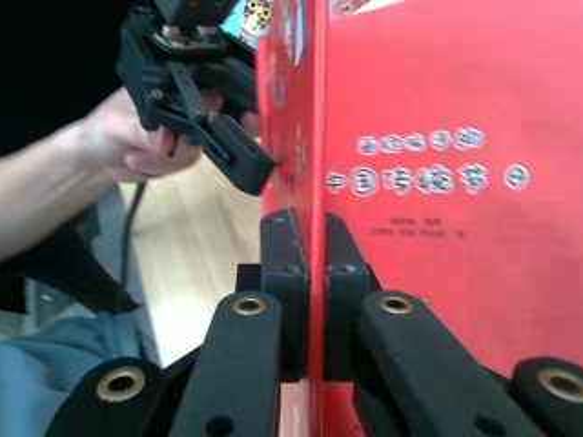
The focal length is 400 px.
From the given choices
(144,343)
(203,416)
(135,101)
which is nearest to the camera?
(203,416)

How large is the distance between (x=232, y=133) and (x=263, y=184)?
0.093ft

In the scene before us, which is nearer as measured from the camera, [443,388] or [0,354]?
[443,388]

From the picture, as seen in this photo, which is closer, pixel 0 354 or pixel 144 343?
pixel 0 354

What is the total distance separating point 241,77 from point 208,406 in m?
0.226

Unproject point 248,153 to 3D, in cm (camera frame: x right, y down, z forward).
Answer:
(-2.0, -3.0, 18.4)

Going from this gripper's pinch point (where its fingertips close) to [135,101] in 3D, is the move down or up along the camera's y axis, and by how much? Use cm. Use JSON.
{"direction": "up", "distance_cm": 6.8}

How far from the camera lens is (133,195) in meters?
0.489

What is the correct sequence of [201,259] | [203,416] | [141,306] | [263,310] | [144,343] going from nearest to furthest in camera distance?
[203,416] → [263,310] → [201,259] → [144,343] → [141,306]

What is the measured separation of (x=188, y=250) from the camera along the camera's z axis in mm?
429

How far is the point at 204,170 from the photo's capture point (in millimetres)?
480

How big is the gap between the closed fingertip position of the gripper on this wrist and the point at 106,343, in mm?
398

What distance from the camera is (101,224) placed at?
1.835 metres

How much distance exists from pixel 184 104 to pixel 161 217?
0.991 ft

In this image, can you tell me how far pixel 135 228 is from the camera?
482mm

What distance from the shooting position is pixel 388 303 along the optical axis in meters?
0.073

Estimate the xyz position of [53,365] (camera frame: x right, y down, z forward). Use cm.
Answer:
(-23.3, 14.4, 37.1)

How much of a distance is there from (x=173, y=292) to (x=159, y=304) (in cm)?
2.1

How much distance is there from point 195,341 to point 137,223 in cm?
19.1

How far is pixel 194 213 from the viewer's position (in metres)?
0.452

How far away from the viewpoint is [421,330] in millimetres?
65

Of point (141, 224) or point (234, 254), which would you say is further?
point (141, 224)

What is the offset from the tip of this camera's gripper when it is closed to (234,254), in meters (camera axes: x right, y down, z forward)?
(-0.060, 0.030, 0.289)

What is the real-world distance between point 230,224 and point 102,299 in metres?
0.333

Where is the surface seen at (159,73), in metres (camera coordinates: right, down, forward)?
(-0.067, -0.074, 0.197)

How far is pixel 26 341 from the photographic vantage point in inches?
15.56

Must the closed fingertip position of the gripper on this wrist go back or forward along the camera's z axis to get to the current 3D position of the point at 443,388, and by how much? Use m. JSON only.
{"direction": "back", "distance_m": 0.061}
